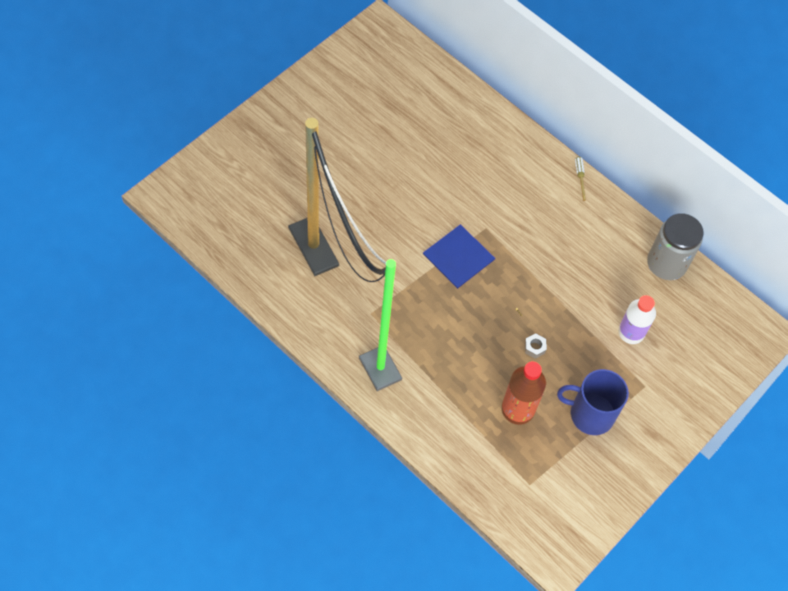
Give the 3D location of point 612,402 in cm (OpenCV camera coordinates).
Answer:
(41.9, 20.5, 233.3)

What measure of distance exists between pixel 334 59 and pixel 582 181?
613 millimetres

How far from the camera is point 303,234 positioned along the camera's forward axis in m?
2.471

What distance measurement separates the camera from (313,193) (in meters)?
2.271

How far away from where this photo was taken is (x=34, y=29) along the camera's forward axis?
369.9 cm

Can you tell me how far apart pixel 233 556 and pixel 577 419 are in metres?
1.091

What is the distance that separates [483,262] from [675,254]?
1.246ft

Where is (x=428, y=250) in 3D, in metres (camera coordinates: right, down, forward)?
(0.069, -0.091, 2.478)

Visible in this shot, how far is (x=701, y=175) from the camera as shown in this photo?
7.952 ft

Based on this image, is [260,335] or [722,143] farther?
[722,143]

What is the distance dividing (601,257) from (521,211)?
19.1 centimetres

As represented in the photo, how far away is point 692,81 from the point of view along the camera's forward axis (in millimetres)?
3736

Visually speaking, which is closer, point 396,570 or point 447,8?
point 447,8

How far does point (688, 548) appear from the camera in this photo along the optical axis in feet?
10.040

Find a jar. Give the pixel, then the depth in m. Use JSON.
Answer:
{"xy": [675, 246], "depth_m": 2.369}

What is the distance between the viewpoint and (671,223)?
7.823 ft

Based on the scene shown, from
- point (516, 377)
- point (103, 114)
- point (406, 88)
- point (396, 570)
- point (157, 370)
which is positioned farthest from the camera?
point (103, 114)

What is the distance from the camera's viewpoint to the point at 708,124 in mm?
3666

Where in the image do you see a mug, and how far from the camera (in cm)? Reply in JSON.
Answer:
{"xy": [601, 396], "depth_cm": 235.1}
